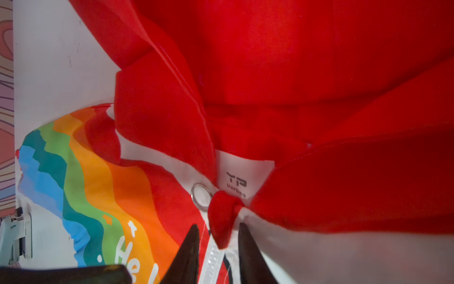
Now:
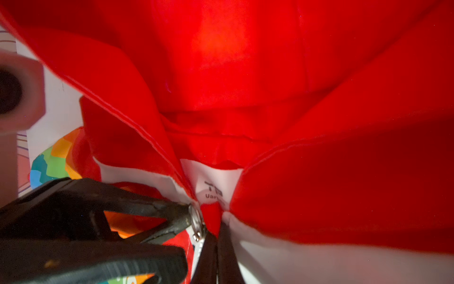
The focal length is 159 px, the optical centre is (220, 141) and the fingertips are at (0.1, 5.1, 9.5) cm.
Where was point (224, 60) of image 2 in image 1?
[266, 61]
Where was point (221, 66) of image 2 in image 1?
[262, 66]
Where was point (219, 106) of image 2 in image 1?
[255, 102]
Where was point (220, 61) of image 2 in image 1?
[262, 61]
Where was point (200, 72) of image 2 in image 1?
[241, 69]
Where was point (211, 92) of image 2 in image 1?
[249, 88]
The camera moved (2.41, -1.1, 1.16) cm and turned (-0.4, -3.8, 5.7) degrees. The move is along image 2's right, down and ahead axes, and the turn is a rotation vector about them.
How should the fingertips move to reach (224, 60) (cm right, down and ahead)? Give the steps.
In image 1: (266, 61)
Lens distortion: small
Without the rotation = (266, 61) rotated by (0.4, 3.8, -5.7) degrees = (269, 53)
Shift in x = 269 - 224 = 45 px
Pixels from centre = 269 - 220 = 49 px
Depth = (focal length · move right - pixels from centre · move ahead) / shift = (159 · 2.41 - 49 · 1.16) / 45 = (383.19 - 56.84) / 45 = 326.35 / 45 = 7.3 cm
Right of the camera ≈ 0.2 cm
Down from the camera ≈ -3.5 cm
From the fingertips = (right, down, depth) - fingertips = (0.2, -3.5, 7.3) - (0.1, 5.1, 9.5) = (0.1, -8.6, -2.2) cm
Between the fingers? no
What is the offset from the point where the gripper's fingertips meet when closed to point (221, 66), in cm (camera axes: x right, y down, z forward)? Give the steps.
In image 1: (262, 66)
Lens distortion: small
Without the rotation = (262, 66) rotated by (0.4, 3.8, -5.7) degrees = (266, 59)
Shift in x = 266 - 221 = 45 px
Pixels from centre = 266 - 220 = 46 px
Depth = (focal length · move right - pixels from centre · move ahead) / shift = (159 · 2.41 - 46 · 1.16) / 45 = (383.19 - 53.36) / 45 = 329.83 / 45 = 7.3 cm
Right of the camera ≈ 0.1 cm
Down from the camera ≈ -3.2 cm
From the fingertips = (right, down, depth) - fingertips = (0.1, -3.2, 7.3) - (0.1, 5.1, 9.5) = (0.0, -8.3, -2.2) cm
Between the fingers? no
